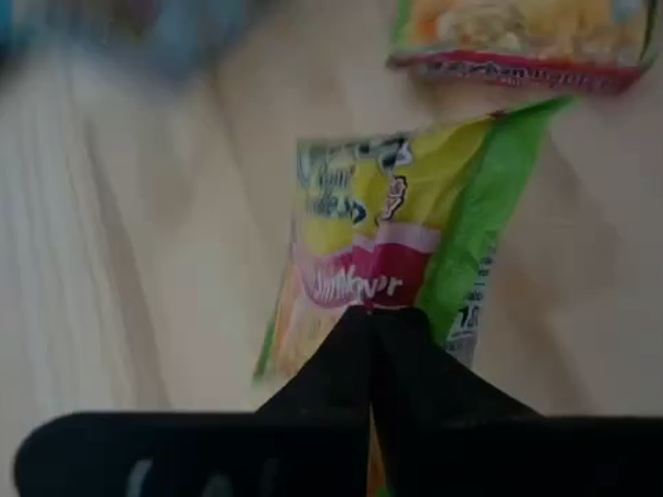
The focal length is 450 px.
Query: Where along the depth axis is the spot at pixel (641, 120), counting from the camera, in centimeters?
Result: About 21.0 centimeters from the camera.
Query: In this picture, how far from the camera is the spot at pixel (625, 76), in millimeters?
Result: About 204 millimeters.
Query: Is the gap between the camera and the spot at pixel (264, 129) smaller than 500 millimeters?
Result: Yes.
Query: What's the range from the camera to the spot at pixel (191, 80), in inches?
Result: Maybe 13.8 inches.
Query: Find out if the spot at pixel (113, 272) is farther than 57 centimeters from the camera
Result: No.
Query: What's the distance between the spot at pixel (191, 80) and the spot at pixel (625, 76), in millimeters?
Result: They're about 290 millimeters apart.
